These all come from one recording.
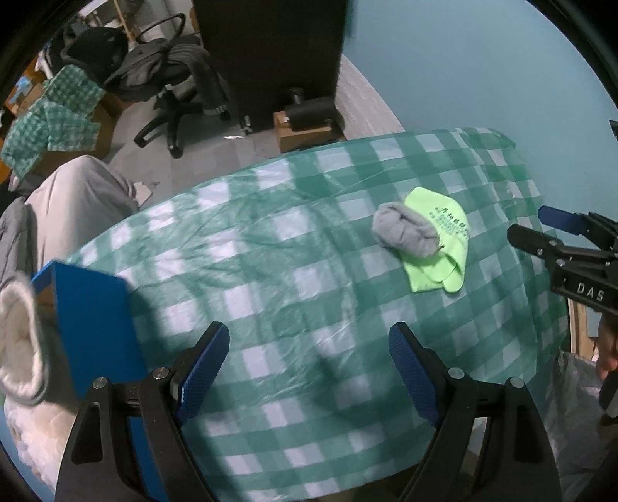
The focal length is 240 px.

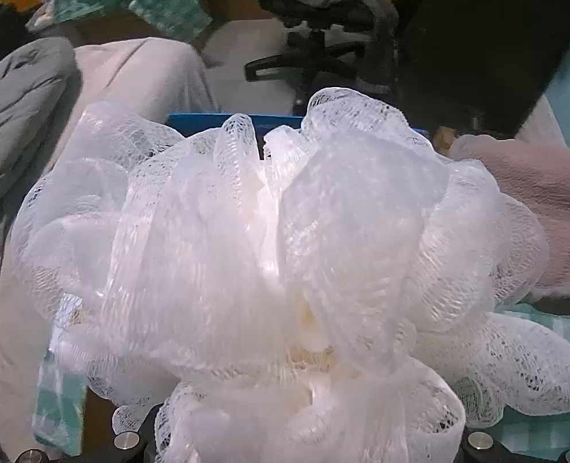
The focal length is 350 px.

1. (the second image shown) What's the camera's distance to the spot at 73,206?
81 mm
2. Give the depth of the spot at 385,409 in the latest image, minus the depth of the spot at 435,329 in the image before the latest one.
-154 mm
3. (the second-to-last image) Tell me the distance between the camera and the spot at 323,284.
222 mm
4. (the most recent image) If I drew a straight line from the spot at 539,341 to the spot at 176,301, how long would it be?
94 mm
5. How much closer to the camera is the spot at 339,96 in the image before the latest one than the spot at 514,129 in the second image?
202 mm
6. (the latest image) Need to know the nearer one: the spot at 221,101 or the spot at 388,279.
the spot at 388,279
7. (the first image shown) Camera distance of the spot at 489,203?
242 mm
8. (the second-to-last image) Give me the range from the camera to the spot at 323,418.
196 mm
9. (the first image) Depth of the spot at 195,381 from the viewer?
72 mm
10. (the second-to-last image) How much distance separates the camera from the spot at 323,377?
205 mm
